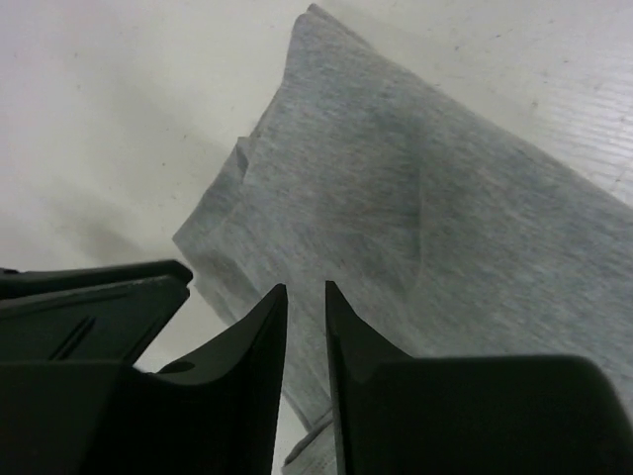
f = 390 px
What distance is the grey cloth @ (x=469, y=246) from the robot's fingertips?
2.5 inches.
